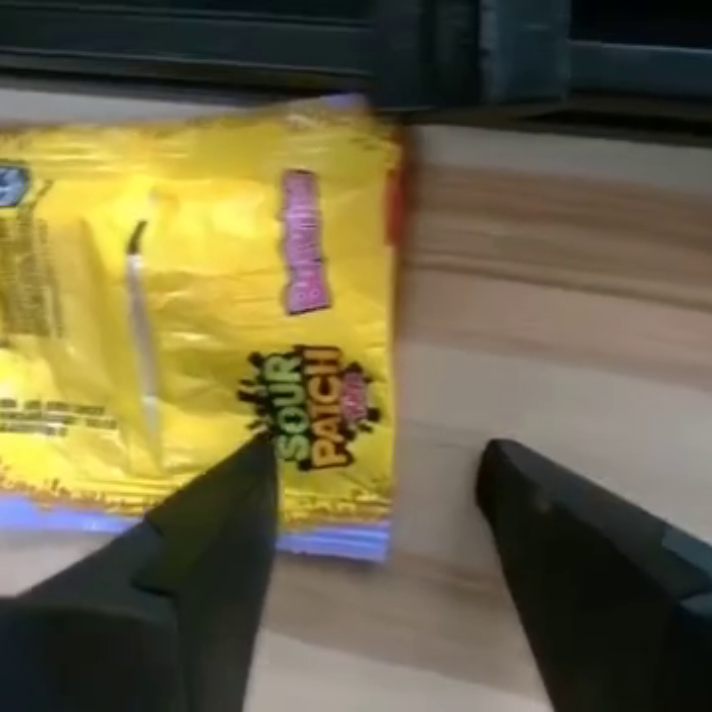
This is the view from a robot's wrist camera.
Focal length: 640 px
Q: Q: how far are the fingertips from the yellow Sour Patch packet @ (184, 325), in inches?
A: about 1.7 inches
